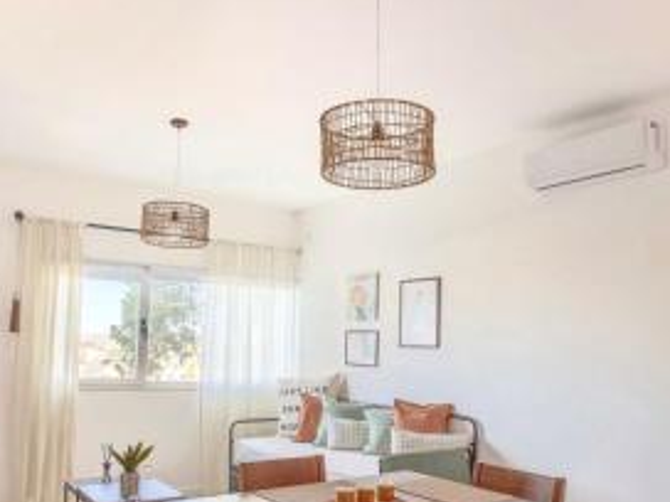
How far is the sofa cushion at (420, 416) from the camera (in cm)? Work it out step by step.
Edge pixels: (394, 413), (453, 417)
Physical size ≈ 40.0 cm
Size in the image = √((453 - 394)² + (417 - 413)²) = 59 px
Focal length ≈ 630 px
Depth = focal length · physical size / size in the image = 630 · 40.0 / 59 = 427.1 cm
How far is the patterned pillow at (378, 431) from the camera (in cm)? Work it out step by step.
Edge pixels: (379, 407), (377, 454)
Physical size ≈ 33.4 cm
Size in the image = √((379 - 377)² + (454 - 407)²) = 47 px
Depth = focal length · physical size / size in the image = 630 · 33.4 / 47 = 447.7 cm
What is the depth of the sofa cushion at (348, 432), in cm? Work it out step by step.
Edge pixels: (326, 434), (367, 434)
Physical size ≈ 29.9 cm
Size in the image = 367 - 326 = 41 px
Depth = focal length · physical size / size in the image = 630 · 29.9 / 41 = 459.4 cm
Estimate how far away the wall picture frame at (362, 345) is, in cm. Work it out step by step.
Edge pixels: (362, 328), (362, 367)
Physical size ≈ 31.9 cm
Size in the image = 367 - 328 = 39 px
Depth = focal length · physical size / size in the image = 630 · 31.9 / 39 = 515.3 cm
